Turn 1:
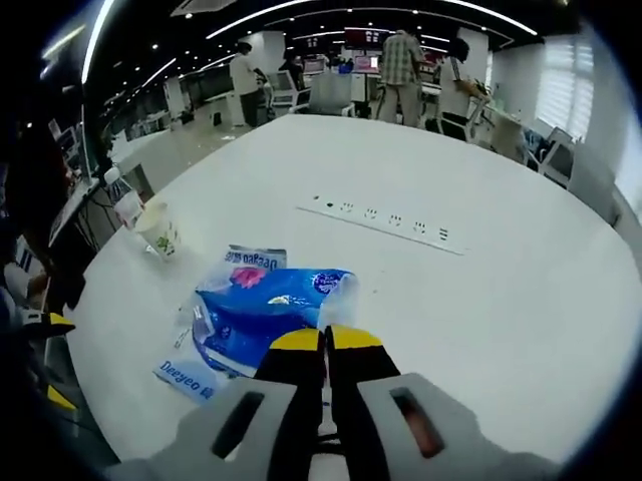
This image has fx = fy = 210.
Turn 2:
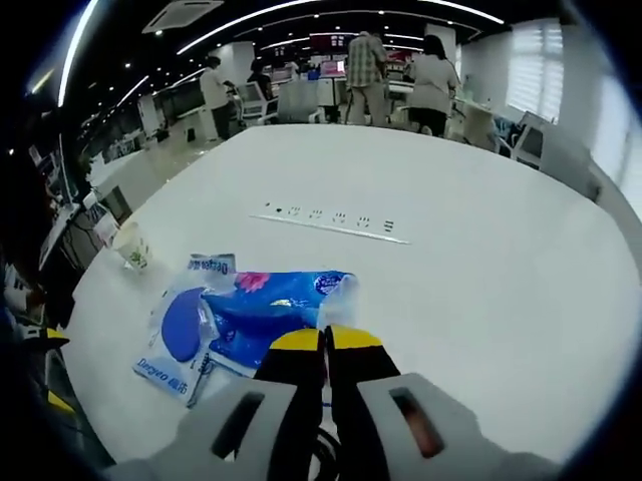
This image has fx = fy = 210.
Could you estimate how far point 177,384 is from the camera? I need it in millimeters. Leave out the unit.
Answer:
178
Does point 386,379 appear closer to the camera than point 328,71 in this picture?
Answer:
Yes.
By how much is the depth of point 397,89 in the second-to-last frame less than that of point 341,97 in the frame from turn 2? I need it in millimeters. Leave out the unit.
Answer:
1140
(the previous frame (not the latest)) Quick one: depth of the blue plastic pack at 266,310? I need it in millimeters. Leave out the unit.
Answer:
129
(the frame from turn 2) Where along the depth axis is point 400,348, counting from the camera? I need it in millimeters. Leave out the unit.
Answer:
223
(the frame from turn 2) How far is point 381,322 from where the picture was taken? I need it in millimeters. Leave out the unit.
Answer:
252
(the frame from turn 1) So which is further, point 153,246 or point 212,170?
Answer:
point 212,170
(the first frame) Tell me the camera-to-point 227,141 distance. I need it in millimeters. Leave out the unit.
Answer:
2848
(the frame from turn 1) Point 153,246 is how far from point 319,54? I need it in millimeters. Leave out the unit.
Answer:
3418
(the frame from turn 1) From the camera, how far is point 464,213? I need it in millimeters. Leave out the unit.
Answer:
336
